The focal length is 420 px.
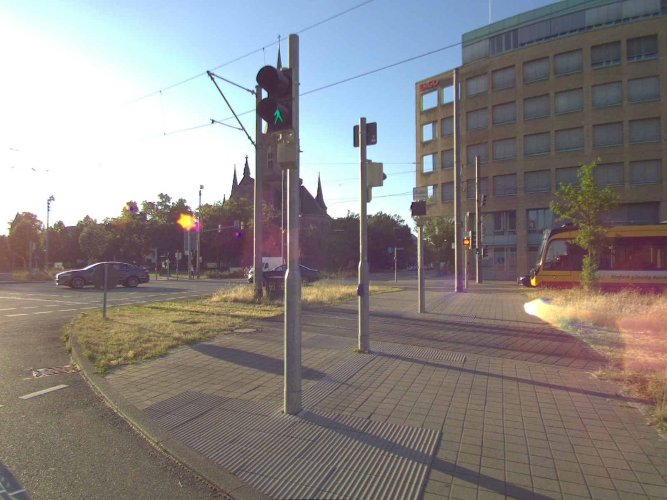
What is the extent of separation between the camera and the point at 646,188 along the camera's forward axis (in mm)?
36605

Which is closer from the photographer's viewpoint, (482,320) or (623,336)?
(623,336)

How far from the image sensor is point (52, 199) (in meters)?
65.7

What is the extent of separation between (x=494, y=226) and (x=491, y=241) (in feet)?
5.16

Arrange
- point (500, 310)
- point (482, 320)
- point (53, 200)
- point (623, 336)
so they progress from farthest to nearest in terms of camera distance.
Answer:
point (53, 200) → point (500, 310) → point (482, 320) → point (623, 336)

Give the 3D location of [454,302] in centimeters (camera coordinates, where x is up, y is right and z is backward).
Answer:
(-165, 390, -1367)

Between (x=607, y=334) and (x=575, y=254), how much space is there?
14469 millimetres

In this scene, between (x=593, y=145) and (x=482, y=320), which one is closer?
(x=482, y=320)

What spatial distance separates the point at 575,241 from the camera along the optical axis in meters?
18.9

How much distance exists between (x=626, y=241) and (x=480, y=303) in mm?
11862

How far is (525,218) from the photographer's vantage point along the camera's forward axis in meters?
40.9

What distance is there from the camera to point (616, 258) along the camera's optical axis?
22422 mm

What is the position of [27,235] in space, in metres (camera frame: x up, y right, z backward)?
(2.08, -44.32, -58.16)

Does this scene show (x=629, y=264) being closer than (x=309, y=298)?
No

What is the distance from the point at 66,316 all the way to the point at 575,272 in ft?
70.3

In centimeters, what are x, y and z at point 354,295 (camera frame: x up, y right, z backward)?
(-174, 82, -1644)

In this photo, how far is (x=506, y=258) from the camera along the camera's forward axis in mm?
42443

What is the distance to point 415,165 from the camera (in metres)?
48.7

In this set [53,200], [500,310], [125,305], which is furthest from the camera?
[53,200]

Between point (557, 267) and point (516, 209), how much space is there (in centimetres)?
2189

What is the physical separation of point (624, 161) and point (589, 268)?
82.3 feet

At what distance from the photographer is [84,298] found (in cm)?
1655

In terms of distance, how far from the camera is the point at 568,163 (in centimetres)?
3913
